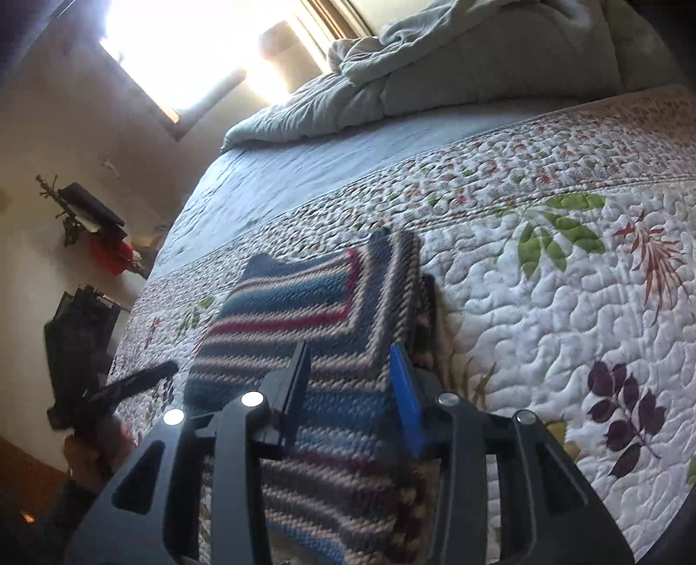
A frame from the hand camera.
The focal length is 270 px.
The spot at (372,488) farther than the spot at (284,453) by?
5.5 cm.

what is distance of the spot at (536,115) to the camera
25.4 cm.

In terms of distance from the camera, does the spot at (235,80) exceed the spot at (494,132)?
Yes.

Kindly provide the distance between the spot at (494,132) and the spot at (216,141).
214.3 cm.

